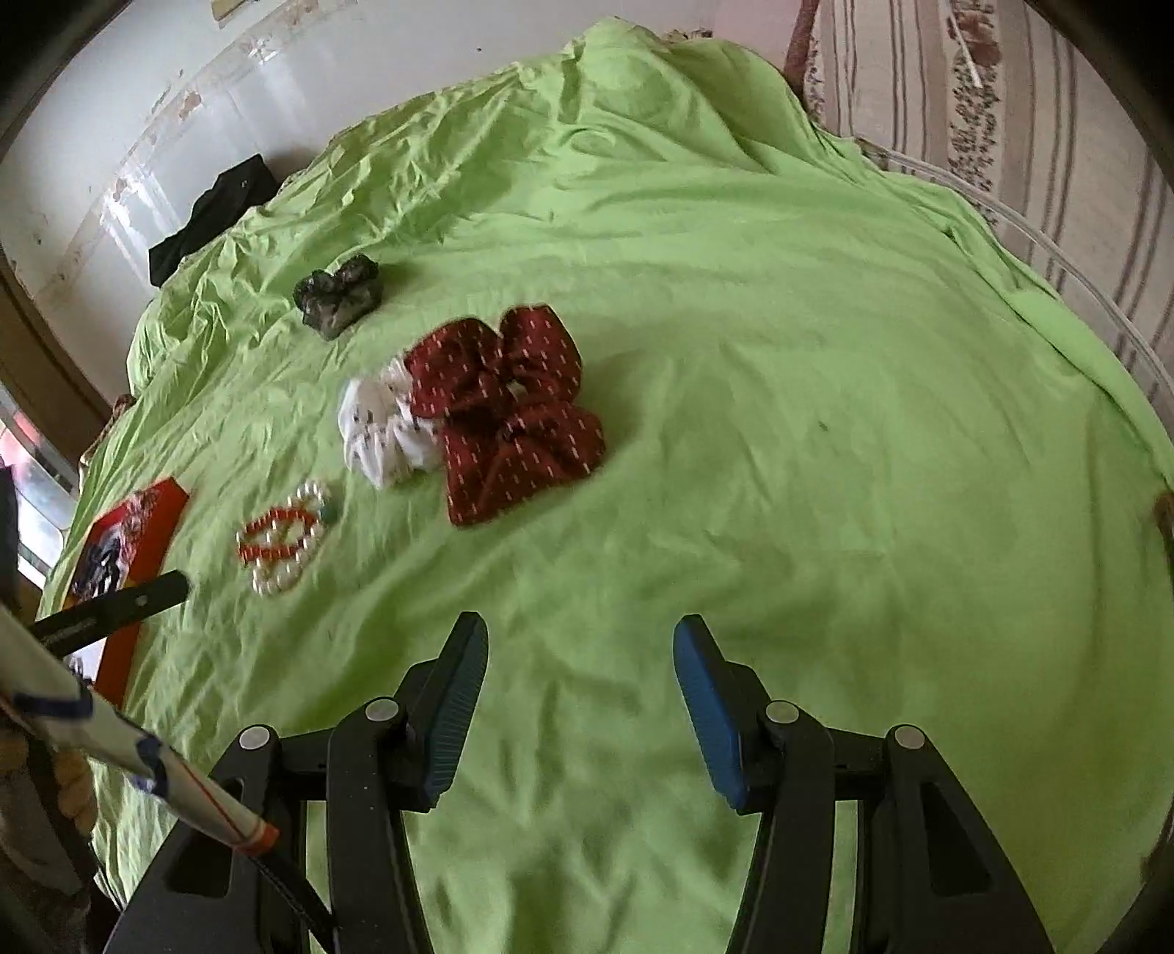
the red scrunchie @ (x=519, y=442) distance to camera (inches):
7
